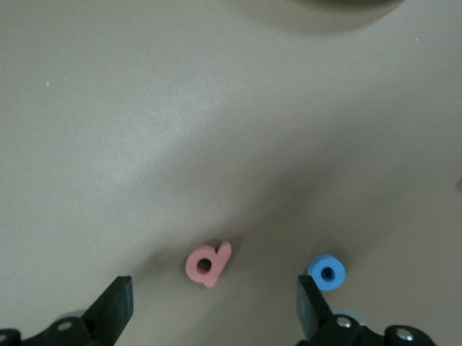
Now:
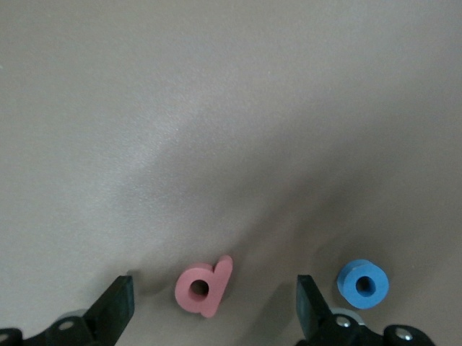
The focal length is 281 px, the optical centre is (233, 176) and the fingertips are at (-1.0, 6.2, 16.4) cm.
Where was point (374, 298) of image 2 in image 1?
[333, 283]
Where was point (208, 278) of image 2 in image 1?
[211, 257]
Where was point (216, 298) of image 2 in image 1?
[216, 273]
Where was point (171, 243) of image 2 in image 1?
[185, 228]
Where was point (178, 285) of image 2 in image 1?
[188, 261]
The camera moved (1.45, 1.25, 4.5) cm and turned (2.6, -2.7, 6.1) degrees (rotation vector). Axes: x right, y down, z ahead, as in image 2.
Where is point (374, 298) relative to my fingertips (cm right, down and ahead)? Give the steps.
In image 1: (333, 283)
Lens distortion: small
With the camera's turn undone = (333, 283) rotated by (-2.6, 2.7, -6.1) degrees = (362, 288)
Disparity in x = 362 − 374 = -12 px
Pixels from centre = 362 − 233 = 129 px
Depth = (focal length × move right − pixels from centre × move ahead) ÷ disparity = (281 × 1.45 − 129 × 4.5) ÷ (-12) = (407.45 − 580.5) ÷ (-12) = -173.05 ÷ (-12) = 14.4 cm
Right of the camera ≈ 7.3 cm
Down from the camera ≈ 6.4 cm
Offset = (right, down, depth) − fingertips = (7.3, 6.4, 14.4) − (-1.0, 6.2, 16.4) = (8.3, 0.2, -2.0) cm
If I closed now, would that point be between the fingertips? no
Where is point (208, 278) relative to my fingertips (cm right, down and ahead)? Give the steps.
In image 1: (211, 257)
Lens distortion: small
With the camera's turn undone = (211, 257) rotated by (-2.6, 2.7, -6.1) degrees = (234, 272)
Disparity in x = 234 − 208 = 26 px
Pixels from centre = 234 − 233 = 1 px
Depth = (focal length × move right − pixels from centre × move ahead) ÷ disparity = (281 × 1.45 − 1 × 4.5) ÷ 26 = (407.45 − 4.5) ÷ 26 = 402.95 ÷ 26 = 15.5 cm
Right of the camera = (x − centre x) × depth ÷ focal length = (208 − 233) × 15.5 ÷ 281 = -1.4 cm
Down from the camera = (y − centre y) × depth ÷ focal length = (278 − 176) × 15.5 ÷ 281 = 5.6 cm
Offset = (right, down, depth) − fingertips = (-1.4, 5.6, 15.5) − (-1.0, 6.2, 16.4) = (-0.4, -0.6, -0.9) cm
If I closed now, would that point be between the fingertips? yes
